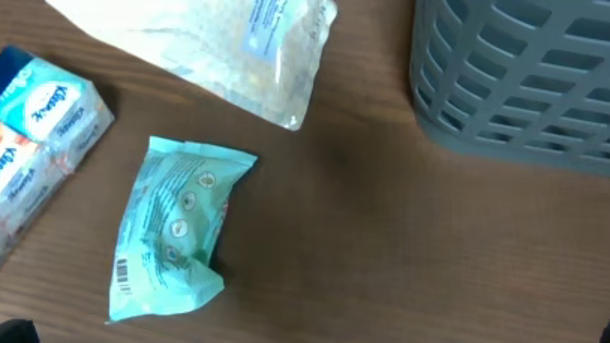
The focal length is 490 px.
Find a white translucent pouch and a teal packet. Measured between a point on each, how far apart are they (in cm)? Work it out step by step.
White translucent pouch: at (206, 3), depth ≈ 38.2 cm
Teal packet: at (167, 283), depth ≈ 28.4 cm
Offset across the image ≈ 19.9 cm
Depth offset = 38.2 - 28.4 = 9.8 cm
Total distance = sqrt(offset across the image^2 + depth offset^2) = sqrt(19.9^2 + 9.8^2) = 22.2 cm
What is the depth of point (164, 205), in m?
0.304
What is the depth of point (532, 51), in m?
0.222
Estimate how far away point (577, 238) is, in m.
0.336
